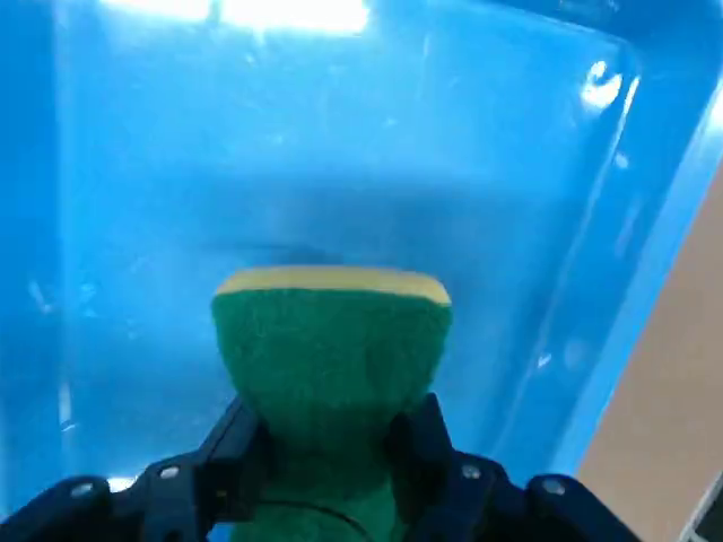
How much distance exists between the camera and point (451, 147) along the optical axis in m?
0.17

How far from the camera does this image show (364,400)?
116mm

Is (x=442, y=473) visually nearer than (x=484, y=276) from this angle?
Yes

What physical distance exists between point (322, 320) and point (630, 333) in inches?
5.53

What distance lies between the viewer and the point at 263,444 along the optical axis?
116mm

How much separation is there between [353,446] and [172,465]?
0.153 feet

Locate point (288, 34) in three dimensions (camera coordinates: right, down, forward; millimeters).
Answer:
(-28, -87, 156)

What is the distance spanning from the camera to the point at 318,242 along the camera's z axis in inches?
7.27

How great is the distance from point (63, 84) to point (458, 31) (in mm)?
144

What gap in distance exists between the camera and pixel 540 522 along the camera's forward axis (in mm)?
88

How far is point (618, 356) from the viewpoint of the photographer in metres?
0.18

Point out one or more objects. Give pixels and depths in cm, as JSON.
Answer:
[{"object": "sponge", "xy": [331, 351], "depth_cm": 11.1}]

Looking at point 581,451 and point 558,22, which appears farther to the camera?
point 581,451

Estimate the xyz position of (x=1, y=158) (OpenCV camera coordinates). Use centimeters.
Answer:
(-12.4, -4.0, 14.8)

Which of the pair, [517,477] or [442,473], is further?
[517,477]

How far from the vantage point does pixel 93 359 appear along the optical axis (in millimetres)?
194

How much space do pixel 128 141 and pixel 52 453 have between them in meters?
0.15

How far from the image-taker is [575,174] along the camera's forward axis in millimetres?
184
